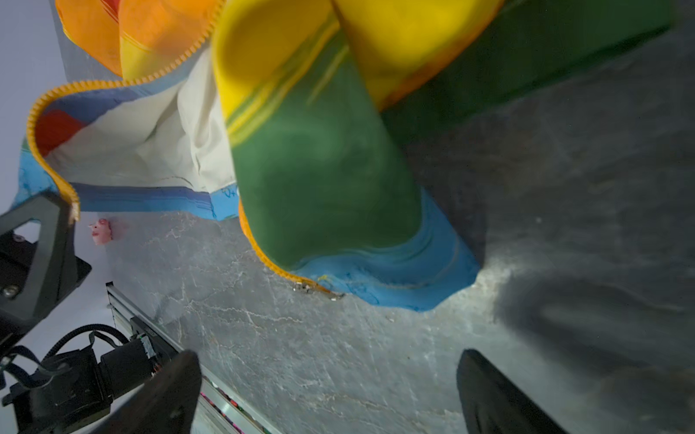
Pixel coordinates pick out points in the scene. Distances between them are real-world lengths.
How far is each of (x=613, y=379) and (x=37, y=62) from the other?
0.90m

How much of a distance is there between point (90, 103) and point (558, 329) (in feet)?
0.81

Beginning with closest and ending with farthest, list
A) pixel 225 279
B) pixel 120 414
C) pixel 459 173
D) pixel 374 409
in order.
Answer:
1. pixel 120 414
2. pixel 459 173
3. pixel 374 409
4. pixel 225 279

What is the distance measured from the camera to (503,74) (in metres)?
0.09

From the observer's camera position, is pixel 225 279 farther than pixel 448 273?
Yes

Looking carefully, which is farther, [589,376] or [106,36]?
[106,36]

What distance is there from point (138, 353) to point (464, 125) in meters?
0.53

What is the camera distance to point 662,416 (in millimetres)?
92

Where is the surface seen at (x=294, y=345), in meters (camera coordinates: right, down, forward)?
(-0.038, 0.083, 0.204)

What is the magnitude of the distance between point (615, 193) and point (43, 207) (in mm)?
281

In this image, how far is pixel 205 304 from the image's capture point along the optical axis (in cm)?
29.0

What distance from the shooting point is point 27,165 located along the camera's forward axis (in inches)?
6.42

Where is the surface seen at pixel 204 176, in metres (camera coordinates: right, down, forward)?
(-0.107, -0.029, 0.206)

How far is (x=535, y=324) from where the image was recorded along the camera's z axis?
0.11 meters

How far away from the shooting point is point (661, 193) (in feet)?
0.27

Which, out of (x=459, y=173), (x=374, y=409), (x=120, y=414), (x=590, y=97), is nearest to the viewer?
(x=120, y=414)

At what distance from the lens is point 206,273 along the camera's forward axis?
275mm

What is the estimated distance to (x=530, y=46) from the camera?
87 millimetres

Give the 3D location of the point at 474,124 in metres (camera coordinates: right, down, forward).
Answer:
(0.044, -0.030, 0.103)

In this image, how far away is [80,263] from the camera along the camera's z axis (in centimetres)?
22.5

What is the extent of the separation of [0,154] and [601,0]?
2.774 feet

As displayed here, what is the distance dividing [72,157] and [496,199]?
246 mm

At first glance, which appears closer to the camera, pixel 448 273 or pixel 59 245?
pixel 448 273
